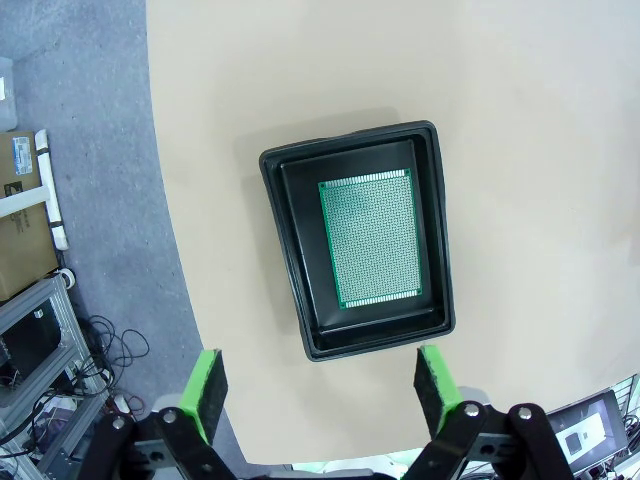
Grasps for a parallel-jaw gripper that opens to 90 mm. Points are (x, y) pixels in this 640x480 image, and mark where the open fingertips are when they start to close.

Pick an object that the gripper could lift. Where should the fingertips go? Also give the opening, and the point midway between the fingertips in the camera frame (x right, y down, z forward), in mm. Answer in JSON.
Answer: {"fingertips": [[414, 234], [450, 227]], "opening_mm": 34, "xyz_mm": [98, -12, 306]}

